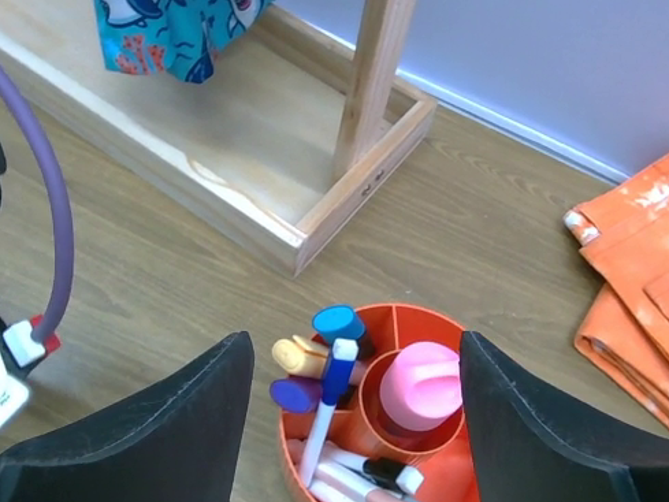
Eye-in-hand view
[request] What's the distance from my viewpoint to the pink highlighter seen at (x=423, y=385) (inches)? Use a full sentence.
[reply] Measured from the camera, the pink highlighter seen at (x=423, y=385) is 10.5 inches away.
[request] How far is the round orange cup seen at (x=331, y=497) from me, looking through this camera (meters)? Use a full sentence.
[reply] The round orange cup seen at (x=331, y=497) is at a depth of 0.303 meters.
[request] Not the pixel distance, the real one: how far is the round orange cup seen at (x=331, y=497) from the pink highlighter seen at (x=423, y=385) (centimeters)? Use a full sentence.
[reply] The distance from the round orange cup seen at (x=331, y=497) to the pink highlighter seen at (x=423, y=385) is 9.5 centimeters.
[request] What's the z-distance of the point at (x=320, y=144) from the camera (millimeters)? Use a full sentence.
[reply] In this image, the depth of the point at (x=320, y=144) is roughly 556 millimeters.
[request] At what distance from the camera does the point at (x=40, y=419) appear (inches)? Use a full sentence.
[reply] From where the picture was taken, the point at (x=40, y=419) is about 15.2 inches away.
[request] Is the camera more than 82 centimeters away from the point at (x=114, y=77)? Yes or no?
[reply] no
